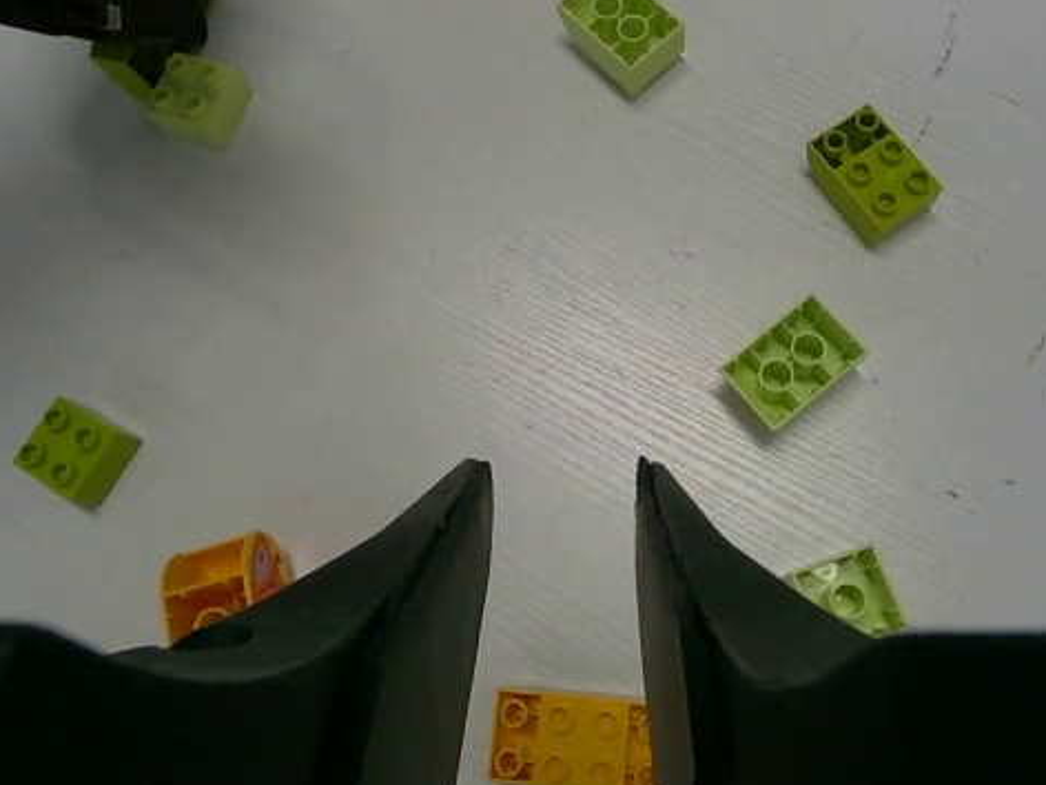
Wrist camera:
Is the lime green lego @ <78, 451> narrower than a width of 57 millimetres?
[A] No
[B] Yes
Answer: B
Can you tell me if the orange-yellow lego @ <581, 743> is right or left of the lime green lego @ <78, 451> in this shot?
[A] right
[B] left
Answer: A
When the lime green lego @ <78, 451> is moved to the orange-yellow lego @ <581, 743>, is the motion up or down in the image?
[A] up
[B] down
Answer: B
